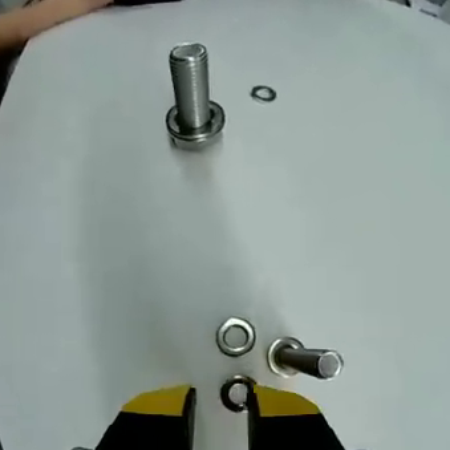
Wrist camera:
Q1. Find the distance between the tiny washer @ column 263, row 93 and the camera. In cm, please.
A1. 18.4

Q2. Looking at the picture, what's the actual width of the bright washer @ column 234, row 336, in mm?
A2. 20

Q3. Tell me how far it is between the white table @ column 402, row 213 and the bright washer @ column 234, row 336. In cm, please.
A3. 13.7

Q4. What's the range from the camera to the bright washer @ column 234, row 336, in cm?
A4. 13.7

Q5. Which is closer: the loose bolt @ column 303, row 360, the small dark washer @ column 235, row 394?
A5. loose bolt

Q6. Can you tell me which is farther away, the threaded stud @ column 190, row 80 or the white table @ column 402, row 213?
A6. white table

